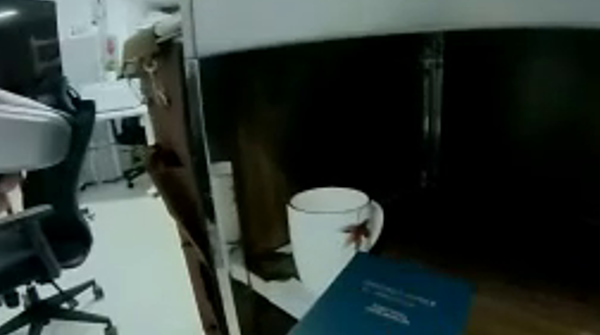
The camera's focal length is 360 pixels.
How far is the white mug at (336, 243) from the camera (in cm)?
32.4
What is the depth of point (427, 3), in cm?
14.5
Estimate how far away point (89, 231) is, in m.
1.274
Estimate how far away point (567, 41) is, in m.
0.463
